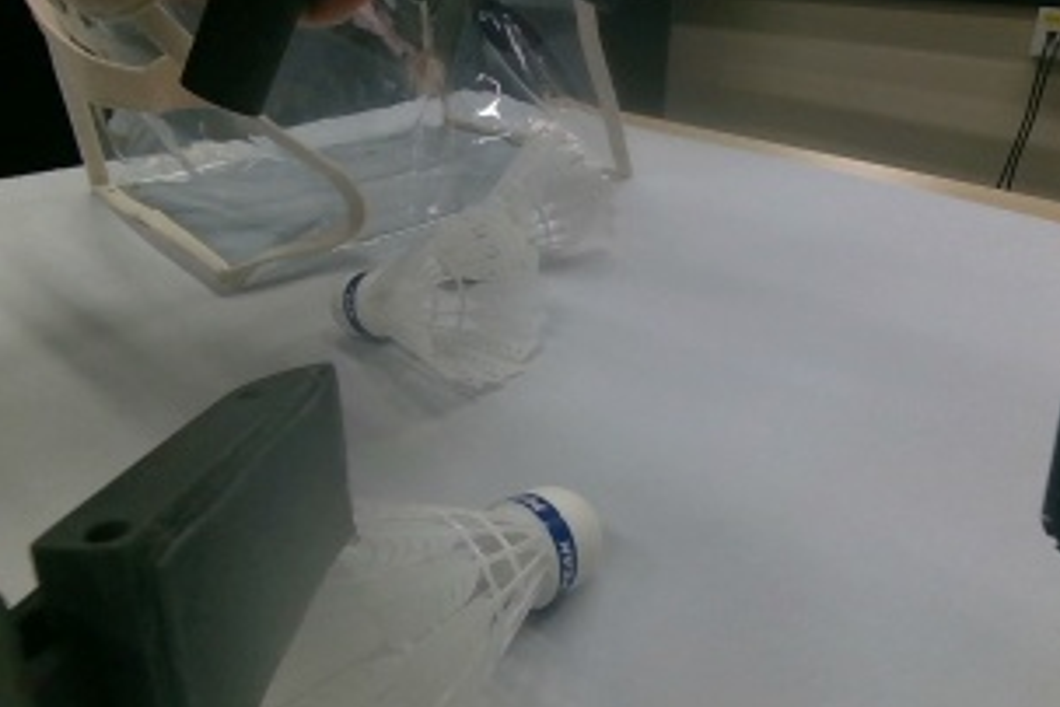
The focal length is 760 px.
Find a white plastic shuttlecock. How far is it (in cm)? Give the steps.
Pixel: (453, 302)
Endpoints: (413, 248), (496, 382)
Apparent span = sqrt((496 - 413)**2 + (382 - 248)**2) = 158 px
Physical span ~ 5.5 cm
Distance = focal length * physical span / apparent span = 760 * 5.5 / 158 = 26.5 cm
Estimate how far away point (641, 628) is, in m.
0.176
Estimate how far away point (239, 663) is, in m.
0.063
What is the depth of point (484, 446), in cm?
23.6
